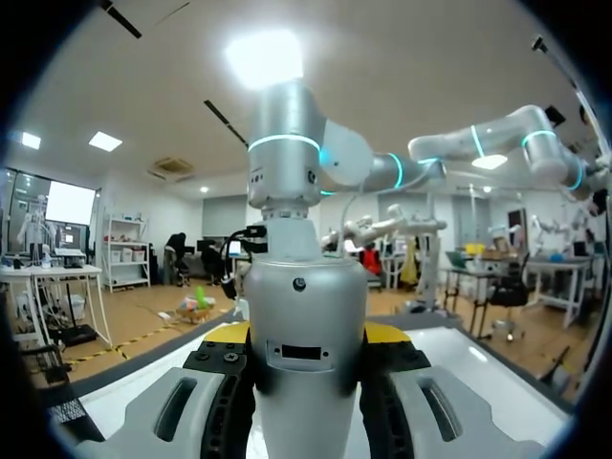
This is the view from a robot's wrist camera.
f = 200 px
I need to know: is the spot at 223,190 nearer the camera than the spot at 384,75 is? Return a boolean. Answer: false
Is the spot at 166,156 farther from the camera than the spot at 176,189, or is it the other way around? Answer: the spot at 176,189
The spot at 433,187 — depth? I need it in centimeters. Round it. Answer: 49 cm
Which one is farther, camera-wise: the spot at 223,180 or the spot at 208,144? Answer: the spot at 223,180
Can you estimate how far the spot at 223,190 is from the spot at 223,180? I need it in centimeters. Round it. Answer: 73 cm
Please give distance of the spot at 433,187 from the spot at 166,156. I need it in centimeters. Round it. Answer: 407 cm
